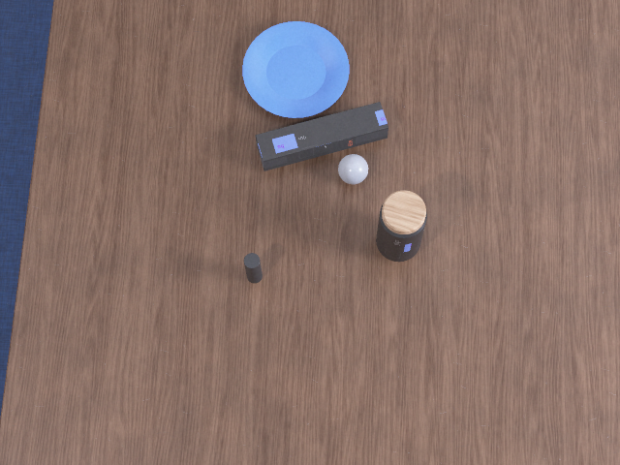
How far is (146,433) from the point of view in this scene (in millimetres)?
1604

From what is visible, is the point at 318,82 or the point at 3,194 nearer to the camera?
the point at 318,82

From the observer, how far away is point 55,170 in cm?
172.6

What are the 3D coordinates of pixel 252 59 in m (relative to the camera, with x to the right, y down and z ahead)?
(-0.085, -0.254, 1.765)

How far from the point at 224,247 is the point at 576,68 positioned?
1.914 feet

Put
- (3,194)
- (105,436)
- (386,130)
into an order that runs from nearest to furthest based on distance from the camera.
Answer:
(105,436), (386,130), (3,194)

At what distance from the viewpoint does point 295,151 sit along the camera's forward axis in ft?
5.54

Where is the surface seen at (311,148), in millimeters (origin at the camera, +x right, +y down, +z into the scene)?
(2, -118, 1692)

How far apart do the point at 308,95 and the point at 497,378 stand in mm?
491

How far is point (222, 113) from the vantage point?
1751mm

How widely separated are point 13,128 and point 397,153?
3.407ft

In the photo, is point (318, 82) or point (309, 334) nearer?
point (309, 334)

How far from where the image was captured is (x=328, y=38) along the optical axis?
5.820ft

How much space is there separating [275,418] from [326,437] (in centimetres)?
7.3

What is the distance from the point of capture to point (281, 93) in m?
1.76

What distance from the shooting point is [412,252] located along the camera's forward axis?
5.397 ft

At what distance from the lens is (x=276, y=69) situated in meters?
1.77

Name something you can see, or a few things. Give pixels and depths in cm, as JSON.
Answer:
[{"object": "ball", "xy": [353, 169], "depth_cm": 167.8}, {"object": "jar", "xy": [401, 226], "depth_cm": 155.5}]
